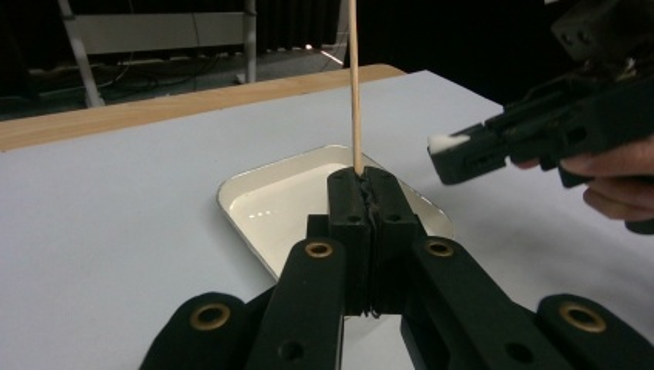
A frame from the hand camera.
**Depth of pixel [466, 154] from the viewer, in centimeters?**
20.9 centimeters, roughly.

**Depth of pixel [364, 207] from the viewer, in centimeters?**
8.4 centimeters, roughly.

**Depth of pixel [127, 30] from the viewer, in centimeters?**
140.9 centimeters, roughly.

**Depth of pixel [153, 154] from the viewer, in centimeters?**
31.6 centimeters, roughly.

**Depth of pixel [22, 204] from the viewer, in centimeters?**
24.8 centimeters, roughly.

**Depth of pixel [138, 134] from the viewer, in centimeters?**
33.7 centimeters, roughly.

